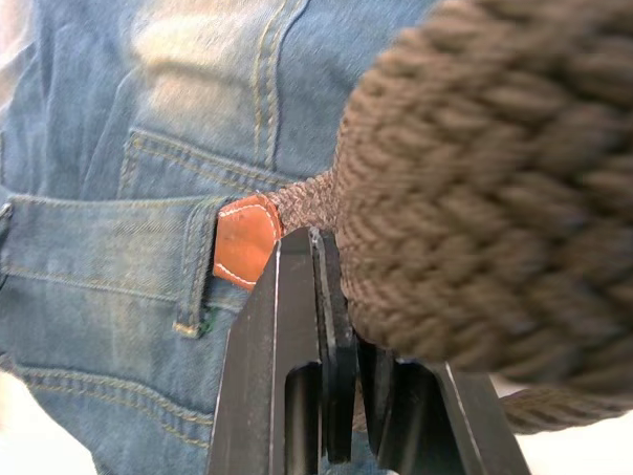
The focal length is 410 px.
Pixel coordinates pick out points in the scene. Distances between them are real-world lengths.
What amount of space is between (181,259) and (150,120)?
0.275 feet

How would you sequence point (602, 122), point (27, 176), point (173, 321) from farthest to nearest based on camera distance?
point (27, 176), point (173, 321), point (602, 122)

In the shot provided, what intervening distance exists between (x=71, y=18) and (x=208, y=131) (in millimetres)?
137

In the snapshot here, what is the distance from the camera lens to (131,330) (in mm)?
162

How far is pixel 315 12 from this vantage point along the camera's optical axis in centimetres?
15.0

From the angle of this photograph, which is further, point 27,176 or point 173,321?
point 27,176

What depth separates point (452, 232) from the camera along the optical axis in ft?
0.201

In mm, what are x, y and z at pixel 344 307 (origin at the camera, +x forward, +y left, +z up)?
(68, -4, -11)

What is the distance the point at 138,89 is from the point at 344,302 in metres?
0.180

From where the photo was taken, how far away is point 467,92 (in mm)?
59

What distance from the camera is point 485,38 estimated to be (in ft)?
0.183

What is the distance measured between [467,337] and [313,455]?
0.030m

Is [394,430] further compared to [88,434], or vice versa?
[88,434]

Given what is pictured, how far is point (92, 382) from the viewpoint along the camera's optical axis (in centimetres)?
17.4

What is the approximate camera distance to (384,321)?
0.063m

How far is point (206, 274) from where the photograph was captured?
140 mm

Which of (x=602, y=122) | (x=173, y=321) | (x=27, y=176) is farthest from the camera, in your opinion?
(x=27, y=176)

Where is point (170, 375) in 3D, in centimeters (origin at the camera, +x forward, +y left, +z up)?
(15.0, 5.3, -5.0)

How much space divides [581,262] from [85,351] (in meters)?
0.189

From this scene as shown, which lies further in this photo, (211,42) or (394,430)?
(211,42)

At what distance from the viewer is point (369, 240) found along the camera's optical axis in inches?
2.54

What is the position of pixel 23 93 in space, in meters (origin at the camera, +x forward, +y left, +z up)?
(0.270, 0.195, 0.096)

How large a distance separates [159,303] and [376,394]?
0.360 feet
